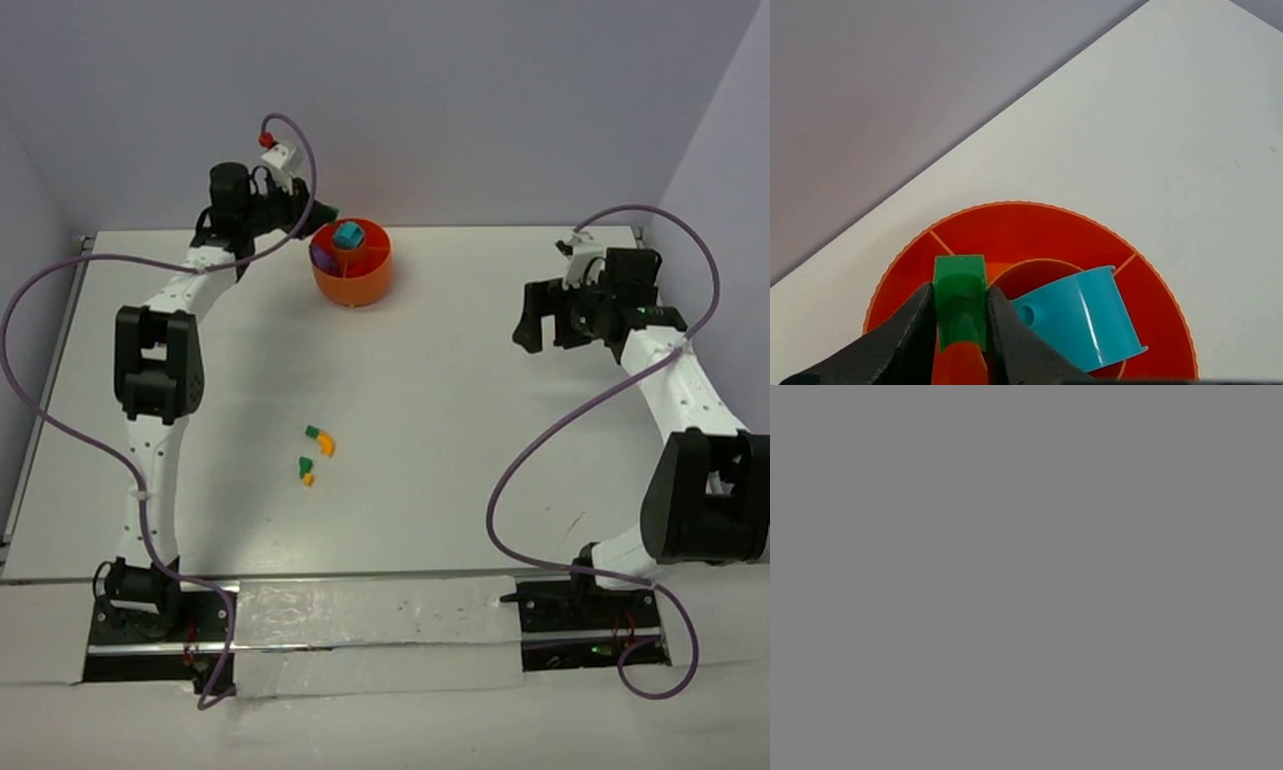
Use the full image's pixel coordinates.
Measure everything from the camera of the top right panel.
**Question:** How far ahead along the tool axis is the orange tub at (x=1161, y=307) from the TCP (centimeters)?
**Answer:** Roughly 4.1 centimeters ahead of the tips.

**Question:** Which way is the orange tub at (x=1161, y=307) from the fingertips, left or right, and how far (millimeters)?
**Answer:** That's 96 millimeters to the right.

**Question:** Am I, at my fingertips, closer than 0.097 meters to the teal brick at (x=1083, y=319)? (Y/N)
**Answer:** Y

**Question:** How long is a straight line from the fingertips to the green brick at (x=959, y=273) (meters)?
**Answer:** About 0.012 meters.

